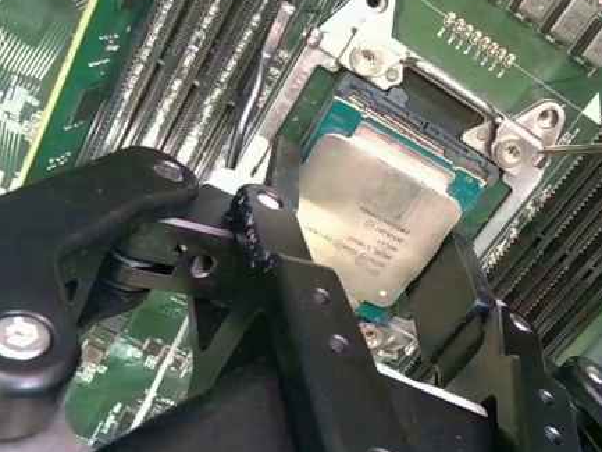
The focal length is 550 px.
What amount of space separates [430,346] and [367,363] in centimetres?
6.0

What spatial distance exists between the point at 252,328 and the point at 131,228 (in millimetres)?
27

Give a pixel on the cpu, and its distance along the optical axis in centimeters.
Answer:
[387, 210], 14.1 centimeters

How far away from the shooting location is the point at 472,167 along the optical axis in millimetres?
151

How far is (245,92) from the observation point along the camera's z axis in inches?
5.83

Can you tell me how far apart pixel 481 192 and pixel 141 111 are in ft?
0.319

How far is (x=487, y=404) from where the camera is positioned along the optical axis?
0.096 metres

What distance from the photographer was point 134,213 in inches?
3.64

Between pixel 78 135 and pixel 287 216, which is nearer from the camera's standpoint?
pixel 287 216

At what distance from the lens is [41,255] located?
0.240 feet

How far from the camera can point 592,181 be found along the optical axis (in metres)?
0.154

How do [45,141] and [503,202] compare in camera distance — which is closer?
[45,141]

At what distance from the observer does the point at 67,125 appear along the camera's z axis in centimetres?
13.4

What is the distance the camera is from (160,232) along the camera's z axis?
0.100m

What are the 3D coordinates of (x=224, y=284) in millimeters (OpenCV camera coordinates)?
(-15, 11, 108)

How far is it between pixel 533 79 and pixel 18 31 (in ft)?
0.448

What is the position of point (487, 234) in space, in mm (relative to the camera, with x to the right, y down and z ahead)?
(56, 3, 162)

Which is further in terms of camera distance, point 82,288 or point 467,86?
point 467,86

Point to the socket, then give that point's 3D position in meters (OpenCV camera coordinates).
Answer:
(410,110), at (0.030, -0.031, 0.148)
